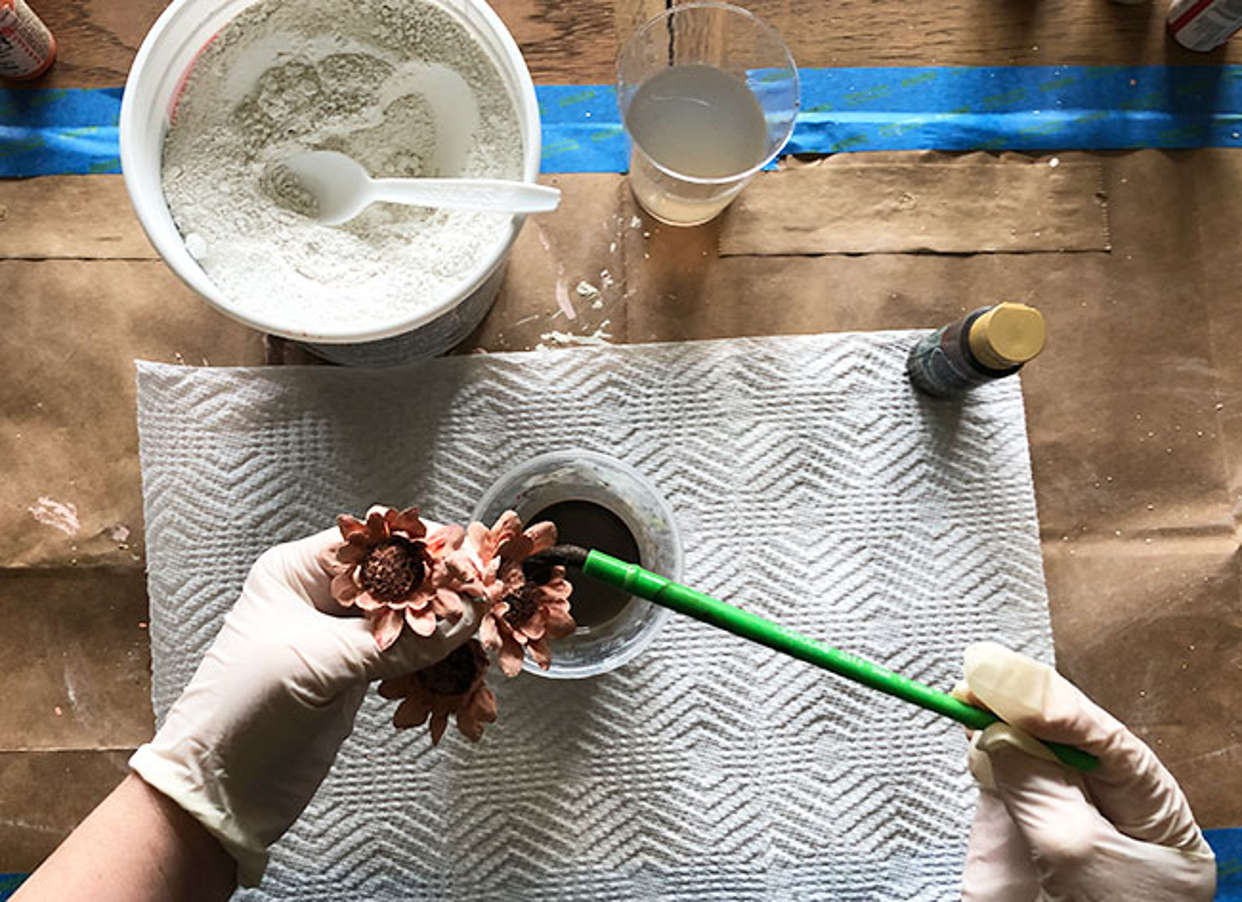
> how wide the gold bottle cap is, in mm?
29
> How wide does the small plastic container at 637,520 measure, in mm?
88
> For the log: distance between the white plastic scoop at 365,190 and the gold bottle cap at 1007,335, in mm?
254
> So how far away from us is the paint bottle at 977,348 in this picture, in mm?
511
